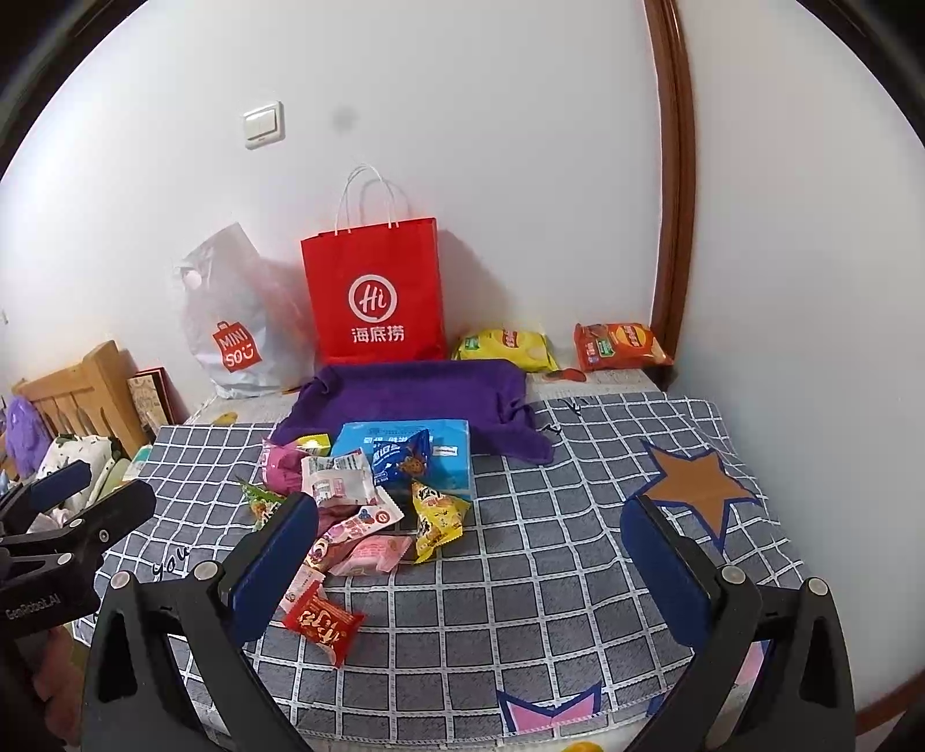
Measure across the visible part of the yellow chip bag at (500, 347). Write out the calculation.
Real span ~ 16.6 cm
Edge pixels: (461, 342), (551, 354)
Span in pixels = sqrt((551 - 461)**2 + (354 - 342)**2) = 91 px
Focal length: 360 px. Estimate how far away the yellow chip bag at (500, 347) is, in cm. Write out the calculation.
Distance = focal length * real span / span in pixels = 360 * 16.6 / 91 = 65.7 cm
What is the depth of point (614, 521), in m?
0.333
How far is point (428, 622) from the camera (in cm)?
25.3
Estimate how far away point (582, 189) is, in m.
0.569
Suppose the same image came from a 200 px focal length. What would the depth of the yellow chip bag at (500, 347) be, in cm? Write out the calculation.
Distance = focal length * real span / span in pixels = 200 * 16.6 / 91 = 36.5 cm
